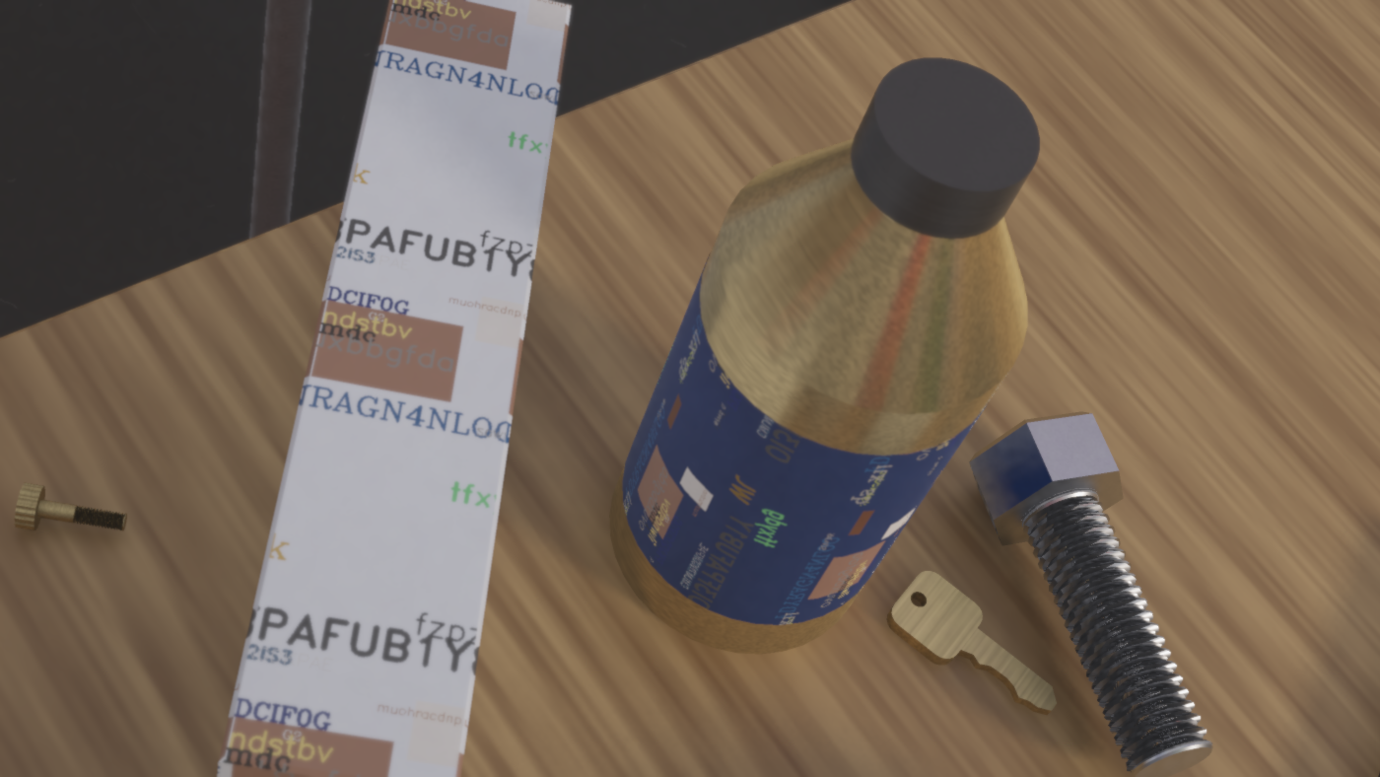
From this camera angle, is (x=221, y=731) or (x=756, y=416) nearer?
(x=756, y=416)

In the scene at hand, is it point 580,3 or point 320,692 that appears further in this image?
point 580,3

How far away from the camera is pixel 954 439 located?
0.356 meters

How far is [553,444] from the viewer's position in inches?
17.15

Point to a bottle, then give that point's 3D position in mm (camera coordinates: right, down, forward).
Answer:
(829,364), at (25, -4, 333)

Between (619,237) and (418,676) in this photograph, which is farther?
(619,237)

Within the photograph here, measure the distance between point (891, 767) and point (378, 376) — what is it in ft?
0.509

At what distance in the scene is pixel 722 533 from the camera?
38.1 centimetres

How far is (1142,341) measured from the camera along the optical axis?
1.635ft

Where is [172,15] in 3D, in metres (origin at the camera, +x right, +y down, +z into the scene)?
(-0.450, -0.324, 1.611)

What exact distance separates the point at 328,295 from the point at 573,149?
16.3 cm

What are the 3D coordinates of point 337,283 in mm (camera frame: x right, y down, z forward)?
(-64, -19, 337)

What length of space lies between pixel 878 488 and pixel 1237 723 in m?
0.136

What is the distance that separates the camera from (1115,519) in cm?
46.3

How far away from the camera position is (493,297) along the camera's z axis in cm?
34.4

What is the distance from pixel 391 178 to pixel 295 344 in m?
0.093

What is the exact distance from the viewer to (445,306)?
340 mm

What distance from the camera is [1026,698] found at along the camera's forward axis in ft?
1.393
